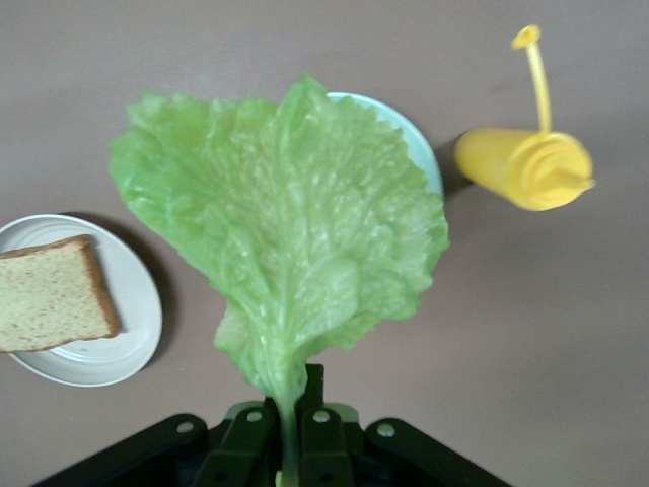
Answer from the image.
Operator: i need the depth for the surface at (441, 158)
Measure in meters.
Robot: roughly 0.370 m
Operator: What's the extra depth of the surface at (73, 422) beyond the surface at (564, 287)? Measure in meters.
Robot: roughly 0.085 m
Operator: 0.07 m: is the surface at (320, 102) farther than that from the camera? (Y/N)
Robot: Y
